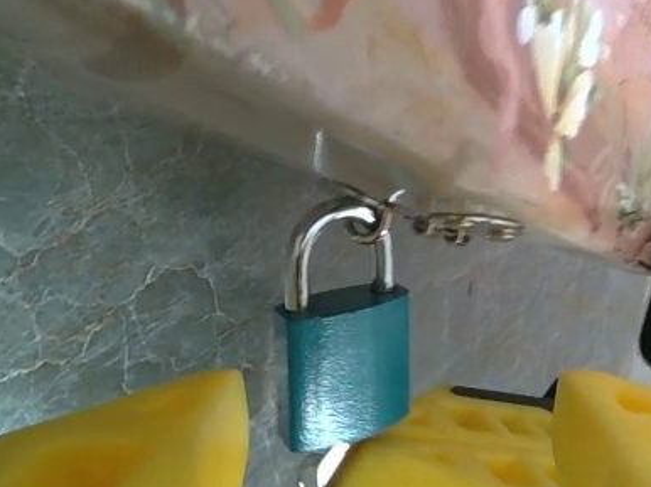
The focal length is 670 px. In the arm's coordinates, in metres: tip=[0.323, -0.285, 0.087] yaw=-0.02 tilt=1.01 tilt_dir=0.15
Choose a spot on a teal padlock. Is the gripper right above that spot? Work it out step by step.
Teal padlock: pixel (346, 359)
Going straight down, the gripper lands at: (85, 273)
Offset right in the picture ≈ 0.011 m
Offset up in the picture ≈ -0.006 m
Picture right, in the arm's axes = (cos(yaw), sin(yaw)) = (cos(-0.02), sin(-0.02)) = (1.000, -0.020)
Picture up, in the arm's axes = (-sin(yaw), cos(yaw)) = (0.020, 1.000)
Move = offset right × picture right + offset up × picture up = 0.011 × (1.000, -0.020) + (-0.006) × (0.020, 1.000) = (0.011, -0.006) m
Target = tip + move = (0.323, -0.285) + (0.011, -0.006) = (0.334, -0.291) m
Distance to move = √(0.011² + (-0.006)²) = 0.013 m
Lined up (within 0.02 m)? 0.013 < 0.02, so yes
